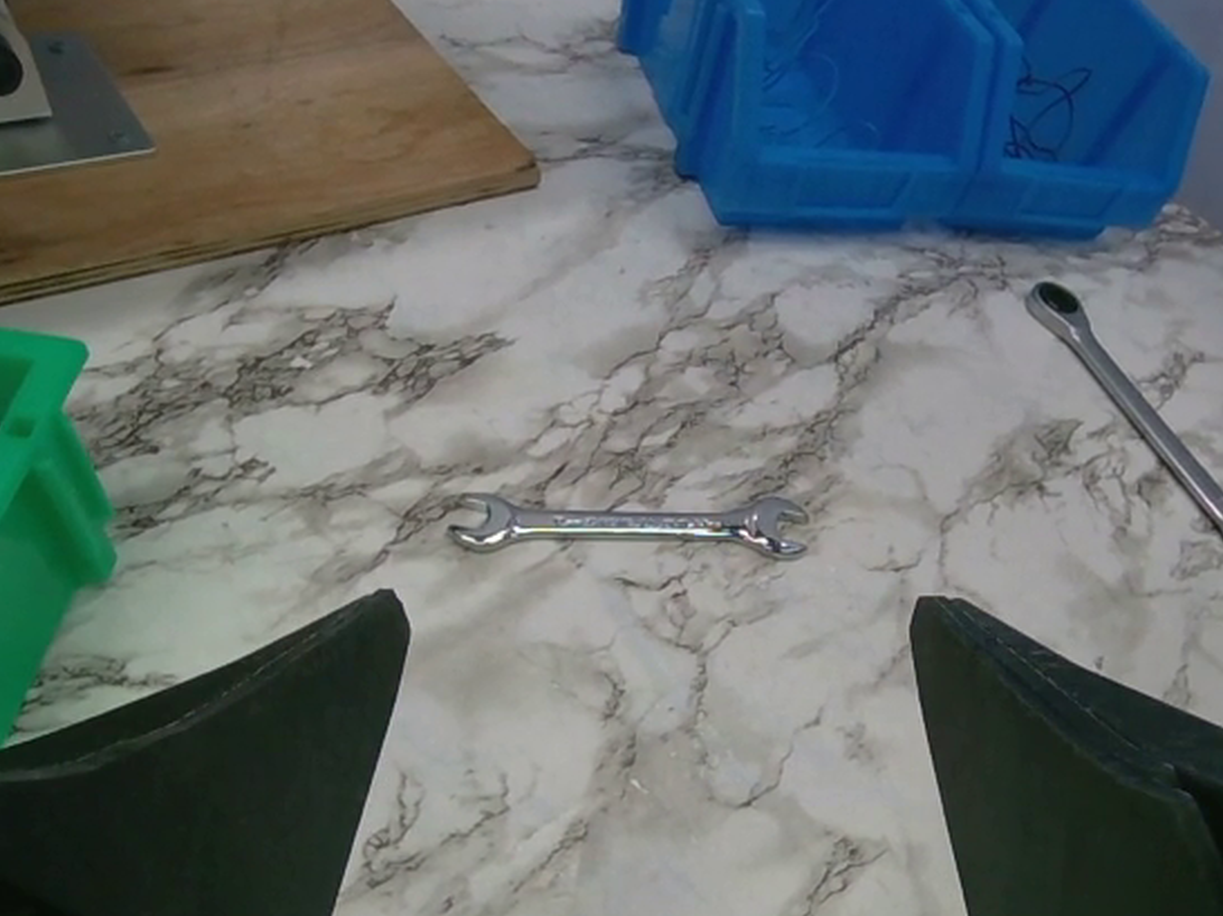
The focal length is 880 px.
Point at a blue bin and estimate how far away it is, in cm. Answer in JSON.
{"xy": [820, 88], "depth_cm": 60.7}
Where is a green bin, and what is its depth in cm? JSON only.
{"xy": [45, 511], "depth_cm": 25.2}
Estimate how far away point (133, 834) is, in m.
0.080
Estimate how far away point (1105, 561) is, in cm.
42.5
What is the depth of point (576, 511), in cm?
35.8
